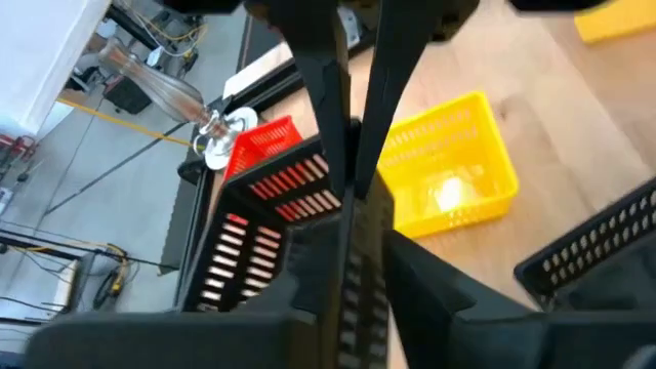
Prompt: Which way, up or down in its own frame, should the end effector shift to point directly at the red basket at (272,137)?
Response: down

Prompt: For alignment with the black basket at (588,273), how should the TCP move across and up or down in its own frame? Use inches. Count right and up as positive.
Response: [+7.0, -3.3]

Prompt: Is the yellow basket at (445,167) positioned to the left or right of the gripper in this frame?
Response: right

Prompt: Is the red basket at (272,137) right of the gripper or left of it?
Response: left

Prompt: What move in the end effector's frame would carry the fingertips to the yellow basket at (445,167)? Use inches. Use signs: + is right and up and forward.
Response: [+4.3, -1.7, +9.2]

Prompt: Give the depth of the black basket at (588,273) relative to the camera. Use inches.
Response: 9.4

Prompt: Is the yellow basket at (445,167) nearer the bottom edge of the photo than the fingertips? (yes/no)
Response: no

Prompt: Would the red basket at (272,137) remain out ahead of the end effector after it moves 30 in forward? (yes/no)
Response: no

